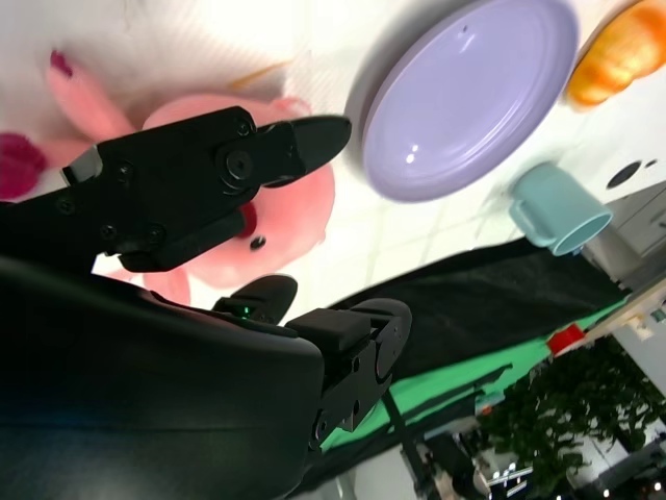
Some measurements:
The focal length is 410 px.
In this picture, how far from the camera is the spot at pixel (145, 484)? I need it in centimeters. Somewhere near 6.2 centimeters.
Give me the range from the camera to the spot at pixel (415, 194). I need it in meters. 0.403 meters from the camera.
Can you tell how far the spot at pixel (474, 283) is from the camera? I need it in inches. Approximately 38.7 inches.
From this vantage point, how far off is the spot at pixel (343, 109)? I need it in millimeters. Approximately 318 millimeters.
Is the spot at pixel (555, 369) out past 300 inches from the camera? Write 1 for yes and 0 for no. 0
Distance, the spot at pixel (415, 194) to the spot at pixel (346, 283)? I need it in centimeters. That's roughly 19.9 centimeters.
